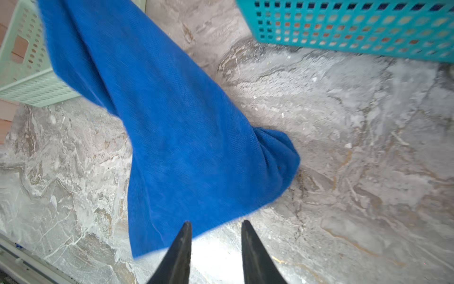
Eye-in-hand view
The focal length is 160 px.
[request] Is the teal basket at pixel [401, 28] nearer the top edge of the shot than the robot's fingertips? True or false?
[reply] True.
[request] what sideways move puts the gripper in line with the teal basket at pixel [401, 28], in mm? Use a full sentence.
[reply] The side-to-side move that centers the gripper on the teal basket at pixel [401, 28] is 173 mm to the right.
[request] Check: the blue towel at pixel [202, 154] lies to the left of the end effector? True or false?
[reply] true
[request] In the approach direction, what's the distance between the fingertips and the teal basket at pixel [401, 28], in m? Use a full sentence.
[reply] Looking down the gripper's axis, the fingertips are behind the teal basket at pixel [401, 28] by 0.111 m.
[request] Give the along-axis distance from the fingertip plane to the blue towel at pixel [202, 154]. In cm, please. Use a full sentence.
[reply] The axial distance from the jaws to the blue towel at pixel [202, 154] is 9.3 cm.
